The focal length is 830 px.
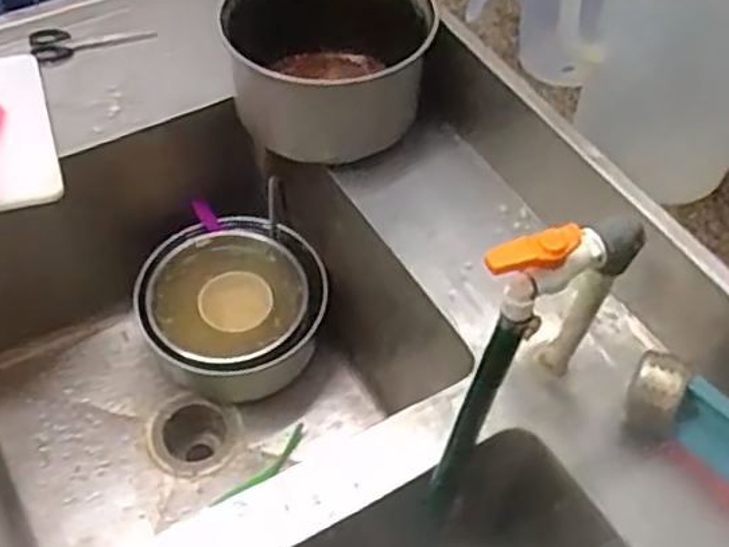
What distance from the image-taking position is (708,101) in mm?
826

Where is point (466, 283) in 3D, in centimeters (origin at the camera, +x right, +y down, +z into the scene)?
(10.3, 1.0, 85.0)

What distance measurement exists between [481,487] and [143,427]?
1.635 feet

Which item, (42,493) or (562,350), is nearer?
(562,350)

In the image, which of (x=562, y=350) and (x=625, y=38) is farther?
(x=625, y=38)

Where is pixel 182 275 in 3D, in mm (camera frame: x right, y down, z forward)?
(-235, 3, 1065)

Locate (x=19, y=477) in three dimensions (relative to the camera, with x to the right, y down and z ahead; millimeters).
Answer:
(-420, 249, 993)

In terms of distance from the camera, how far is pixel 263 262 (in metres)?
1.094

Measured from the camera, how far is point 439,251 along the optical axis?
87.5 centimetres

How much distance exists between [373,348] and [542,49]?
431mm

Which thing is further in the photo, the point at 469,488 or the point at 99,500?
the point at 99,500

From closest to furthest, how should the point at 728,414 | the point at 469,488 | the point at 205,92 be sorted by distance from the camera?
the point at 728,414 < the point at 469,488 < the point at 205,92

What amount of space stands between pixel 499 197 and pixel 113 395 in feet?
1.927

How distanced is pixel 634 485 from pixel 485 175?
34.5cm

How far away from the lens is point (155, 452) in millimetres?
1055

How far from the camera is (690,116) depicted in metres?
0.850

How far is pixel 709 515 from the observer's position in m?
0.722

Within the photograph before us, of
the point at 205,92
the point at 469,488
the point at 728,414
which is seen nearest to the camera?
the point at 728,414

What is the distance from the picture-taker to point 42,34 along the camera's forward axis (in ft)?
3.447

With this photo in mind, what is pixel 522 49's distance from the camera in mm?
1056

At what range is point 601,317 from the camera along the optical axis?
0.826 meters

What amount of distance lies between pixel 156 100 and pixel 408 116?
0.301 m

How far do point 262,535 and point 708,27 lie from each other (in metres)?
0.600
